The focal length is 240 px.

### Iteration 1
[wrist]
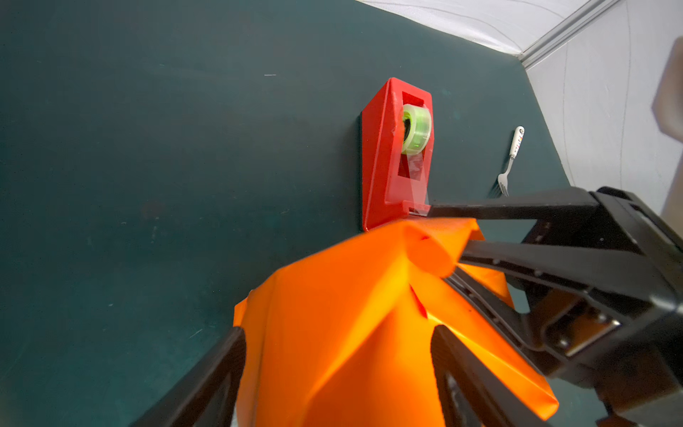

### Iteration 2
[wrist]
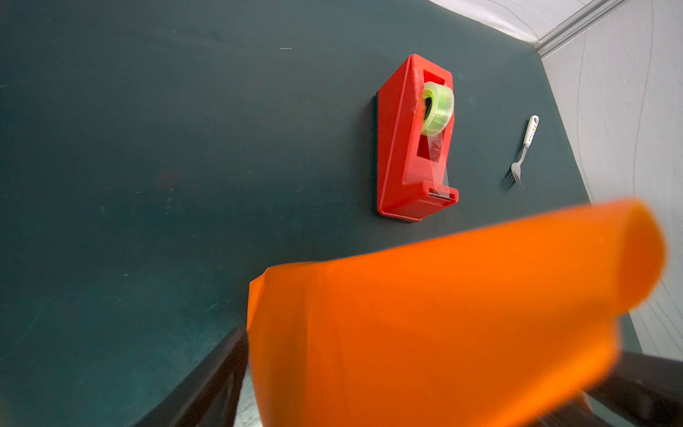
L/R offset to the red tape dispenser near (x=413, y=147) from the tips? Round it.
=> Right by 0.08 meters
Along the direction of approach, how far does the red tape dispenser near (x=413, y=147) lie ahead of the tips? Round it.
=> 0.17 meters
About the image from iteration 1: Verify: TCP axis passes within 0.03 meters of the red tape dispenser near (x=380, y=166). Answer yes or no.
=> No
